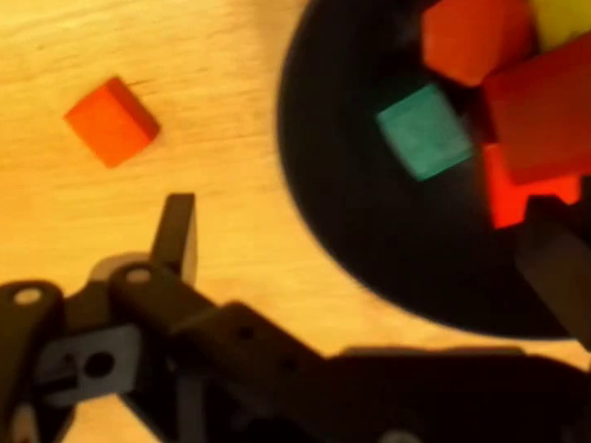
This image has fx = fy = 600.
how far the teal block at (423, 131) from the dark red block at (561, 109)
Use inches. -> 1.9 in
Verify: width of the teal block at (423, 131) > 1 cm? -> yes
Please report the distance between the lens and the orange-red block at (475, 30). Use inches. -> 8.3 in
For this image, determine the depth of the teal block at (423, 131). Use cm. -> 22.5 cm
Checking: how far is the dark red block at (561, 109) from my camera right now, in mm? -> 191 mm
